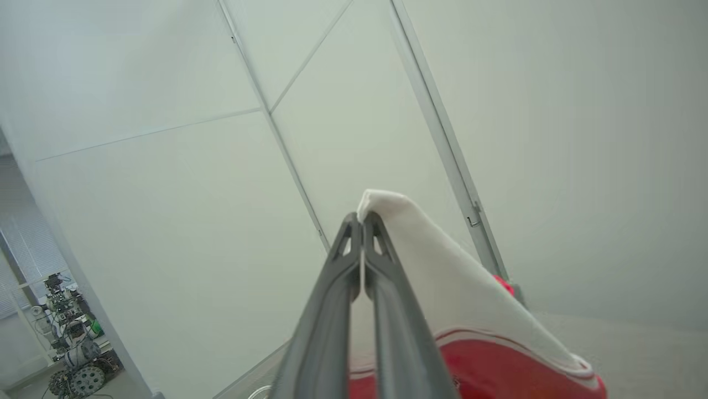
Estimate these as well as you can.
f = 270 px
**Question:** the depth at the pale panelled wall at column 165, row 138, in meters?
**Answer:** 1.026 m

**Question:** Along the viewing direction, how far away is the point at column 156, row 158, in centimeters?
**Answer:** 100.1 cm

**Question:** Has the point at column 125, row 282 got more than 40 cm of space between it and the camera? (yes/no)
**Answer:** yes

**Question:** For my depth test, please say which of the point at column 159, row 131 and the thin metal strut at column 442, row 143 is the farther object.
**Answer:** the point at column 159, row 131

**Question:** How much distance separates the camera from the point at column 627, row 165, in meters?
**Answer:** 0.469 m

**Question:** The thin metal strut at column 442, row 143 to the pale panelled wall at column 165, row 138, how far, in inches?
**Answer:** 39.5 in

